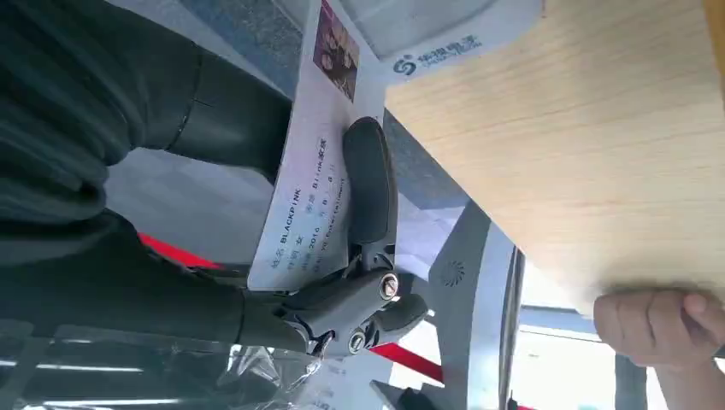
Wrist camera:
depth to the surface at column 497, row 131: 0.212 m
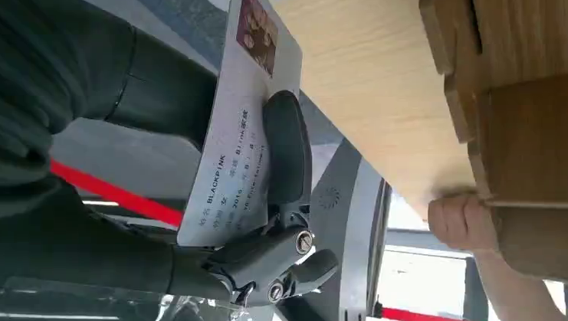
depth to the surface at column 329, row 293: 1.124 m
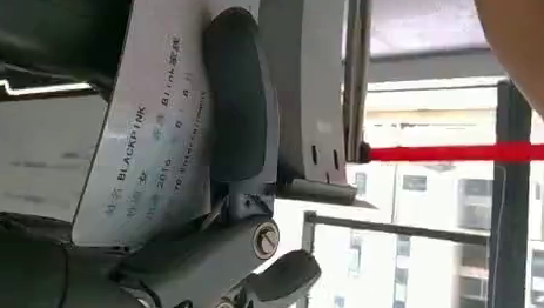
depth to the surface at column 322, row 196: 1.190 m
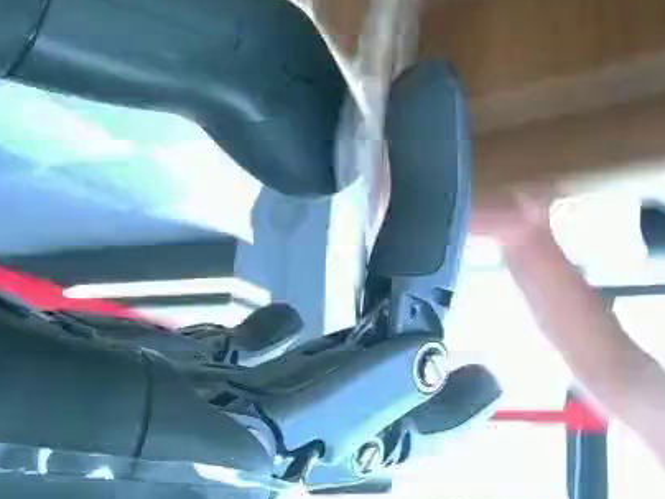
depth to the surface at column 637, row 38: 0.194 m
